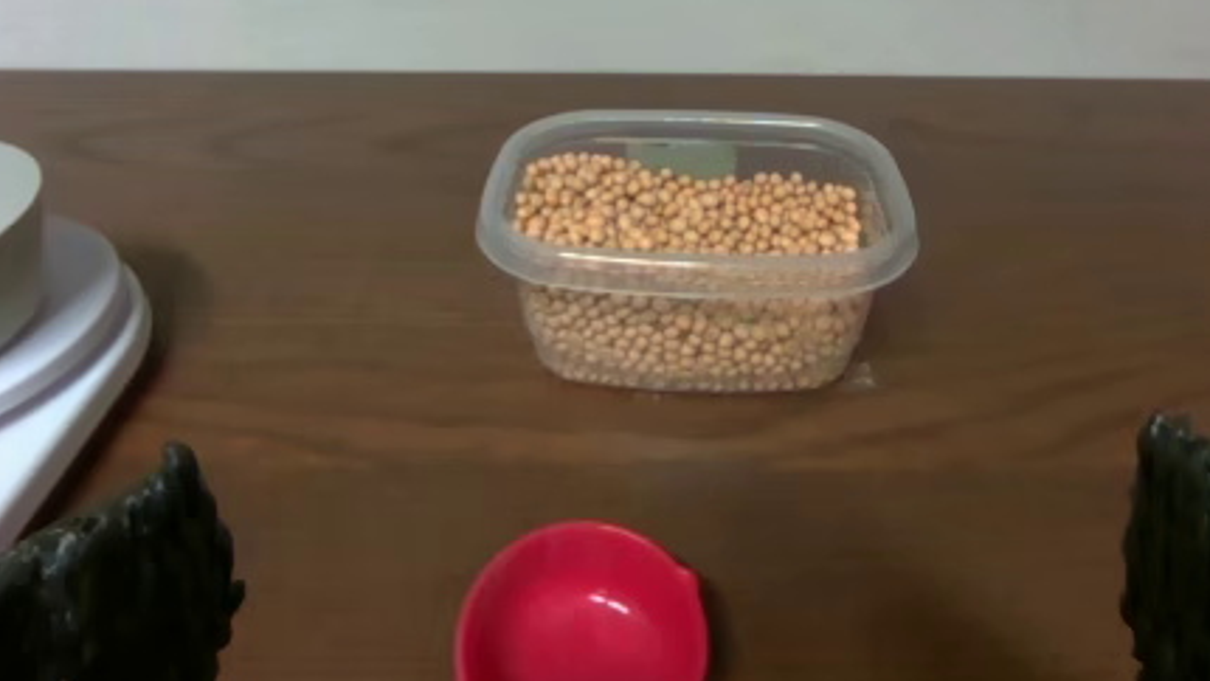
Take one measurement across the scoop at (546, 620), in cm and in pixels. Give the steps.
True size ≈ 6.4 cm
Endpoints: (460, 620), (704, 620)
Size in the image = 704 − 460 = 244 px
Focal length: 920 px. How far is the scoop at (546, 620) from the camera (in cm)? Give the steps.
Distance = focal length × true size ÷ size in the image = 920 × 6.4 ÷ 244 = 24.1 cm
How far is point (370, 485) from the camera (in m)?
0.316
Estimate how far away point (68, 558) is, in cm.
7.6
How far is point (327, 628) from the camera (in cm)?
26.9
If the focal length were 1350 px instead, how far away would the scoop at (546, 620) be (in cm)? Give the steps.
Distance = focal length × true size ÷ size in the image = 1350 × 6.4 ÷ 244 = 35.4 cm
